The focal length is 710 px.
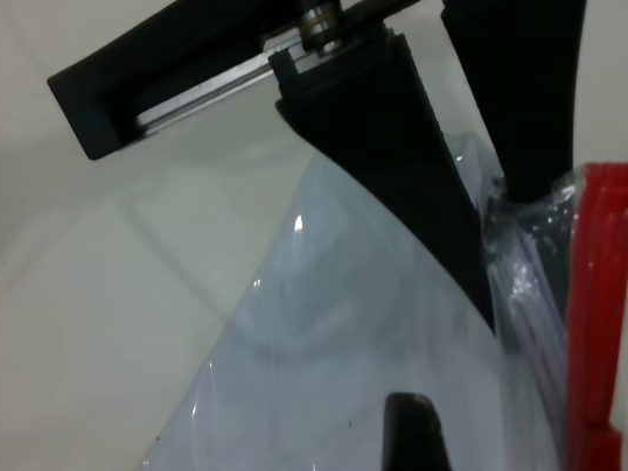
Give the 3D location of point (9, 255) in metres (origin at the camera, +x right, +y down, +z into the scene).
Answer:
(-0.154, 0.010, 0.356)

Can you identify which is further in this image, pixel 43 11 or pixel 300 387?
pixel 43 11

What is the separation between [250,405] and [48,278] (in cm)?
12.7

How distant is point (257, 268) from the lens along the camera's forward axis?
1.045 feet

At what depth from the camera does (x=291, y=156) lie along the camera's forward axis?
1.118 feet

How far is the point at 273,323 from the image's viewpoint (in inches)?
12.00

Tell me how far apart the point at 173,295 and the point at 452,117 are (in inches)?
5.97

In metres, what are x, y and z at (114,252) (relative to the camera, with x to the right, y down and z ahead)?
(-0.097, 0.008, 0.341)

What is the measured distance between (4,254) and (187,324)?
11.4cm

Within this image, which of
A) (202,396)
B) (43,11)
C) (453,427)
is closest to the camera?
(453,427)

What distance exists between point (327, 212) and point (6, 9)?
0.266 m

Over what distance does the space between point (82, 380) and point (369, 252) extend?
14.0 centimetres

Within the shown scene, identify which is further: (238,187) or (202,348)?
(238,187)

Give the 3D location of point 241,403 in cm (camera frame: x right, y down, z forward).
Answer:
(-3.0, 7.0, 29.2)

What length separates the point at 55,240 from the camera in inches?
13.90

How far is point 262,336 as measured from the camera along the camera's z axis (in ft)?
0.996

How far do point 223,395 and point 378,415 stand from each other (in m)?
0.066

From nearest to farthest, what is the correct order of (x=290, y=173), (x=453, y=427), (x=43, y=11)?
(x=453, y=427)
(x=290, y=173)
(x=43, y=11)

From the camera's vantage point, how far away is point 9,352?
33.1 cm

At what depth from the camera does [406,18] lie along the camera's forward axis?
36.3 cm

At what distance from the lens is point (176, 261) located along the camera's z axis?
1.085 feet

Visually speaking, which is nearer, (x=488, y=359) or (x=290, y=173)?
(x=488, y=359)

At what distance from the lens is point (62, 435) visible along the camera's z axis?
12.03 inches
